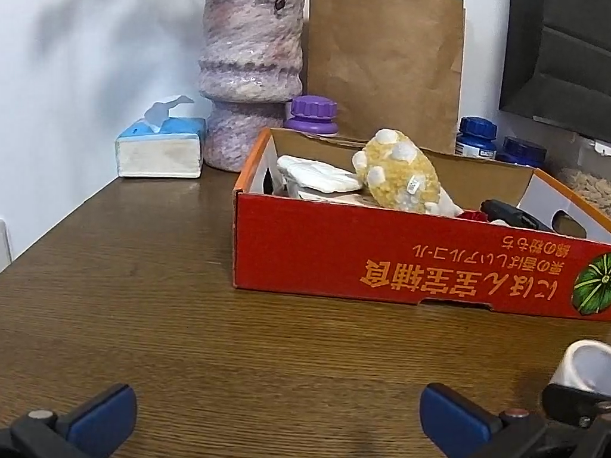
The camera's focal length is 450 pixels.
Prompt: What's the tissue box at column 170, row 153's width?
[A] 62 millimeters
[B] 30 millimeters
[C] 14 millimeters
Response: [A]

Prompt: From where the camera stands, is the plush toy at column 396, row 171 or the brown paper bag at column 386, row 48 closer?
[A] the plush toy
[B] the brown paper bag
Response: [A]

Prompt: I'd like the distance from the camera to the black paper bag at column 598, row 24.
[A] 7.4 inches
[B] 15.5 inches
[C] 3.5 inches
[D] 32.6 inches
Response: [B]

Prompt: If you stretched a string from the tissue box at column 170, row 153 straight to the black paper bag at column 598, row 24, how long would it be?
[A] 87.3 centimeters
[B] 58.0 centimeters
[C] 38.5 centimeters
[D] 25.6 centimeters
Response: [B]

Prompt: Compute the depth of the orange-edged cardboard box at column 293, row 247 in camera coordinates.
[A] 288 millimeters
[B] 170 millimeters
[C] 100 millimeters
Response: [A]

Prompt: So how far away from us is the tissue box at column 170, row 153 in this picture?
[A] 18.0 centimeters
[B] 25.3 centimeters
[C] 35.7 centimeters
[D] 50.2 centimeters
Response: [D]

